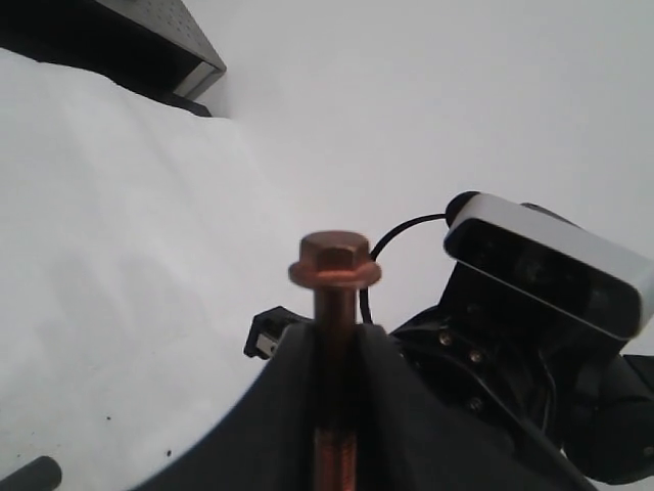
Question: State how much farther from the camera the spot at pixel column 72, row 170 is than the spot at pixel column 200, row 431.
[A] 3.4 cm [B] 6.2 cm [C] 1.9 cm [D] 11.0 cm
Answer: B

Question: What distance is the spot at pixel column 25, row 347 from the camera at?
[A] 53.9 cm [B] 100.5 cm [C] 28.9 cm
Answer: C

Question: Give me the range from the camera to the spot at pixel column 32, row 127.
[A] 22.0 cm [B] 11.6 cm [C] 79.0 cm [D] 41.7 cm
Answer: D

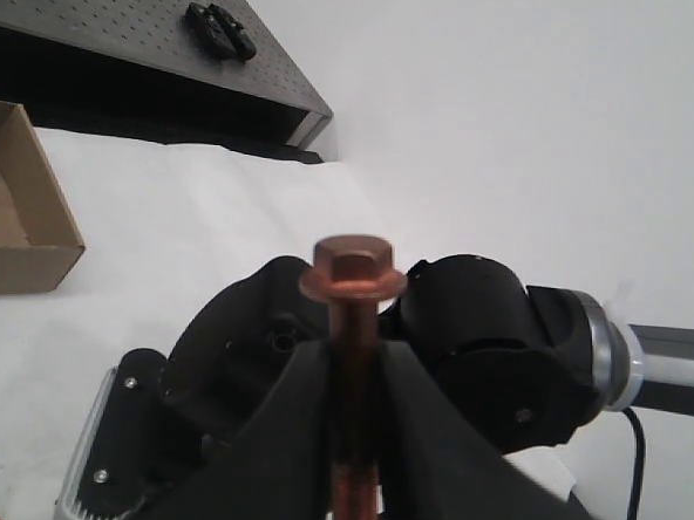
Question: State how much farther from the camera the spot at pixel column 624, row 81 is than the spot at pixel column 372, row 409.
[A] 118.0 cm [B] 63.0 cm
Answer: B

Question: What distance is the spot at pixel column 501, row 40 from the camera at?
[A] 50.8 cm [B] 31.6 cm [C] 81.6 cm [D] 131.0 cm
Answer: C

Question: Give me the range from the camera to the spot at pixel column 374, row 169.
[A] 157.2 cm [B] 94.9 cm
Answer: B

